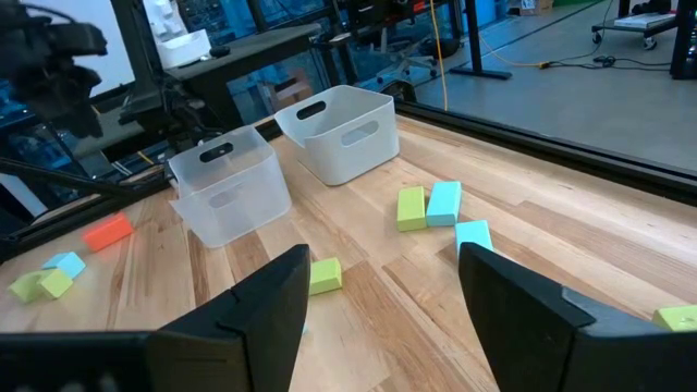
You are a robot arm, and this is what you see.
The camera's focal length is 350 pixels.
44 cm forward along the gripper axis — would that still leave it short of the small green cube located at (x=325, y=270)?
no
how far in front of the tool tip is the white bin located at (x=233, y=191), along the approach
around 30.5 cm
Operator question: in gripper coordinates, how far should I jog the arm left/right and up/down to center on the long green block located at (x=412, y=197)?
5.2 cm right, then 8.4 cm down
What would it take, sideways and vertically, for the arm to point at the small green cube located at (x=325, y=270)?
4.0 cm left, then 12.9 cm down
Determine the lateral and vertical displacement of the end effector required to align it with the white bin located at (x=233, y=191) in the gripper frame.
15.9 cm left, then 8.7 cm down
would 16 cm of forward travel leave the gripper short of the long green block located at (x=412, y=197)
yes
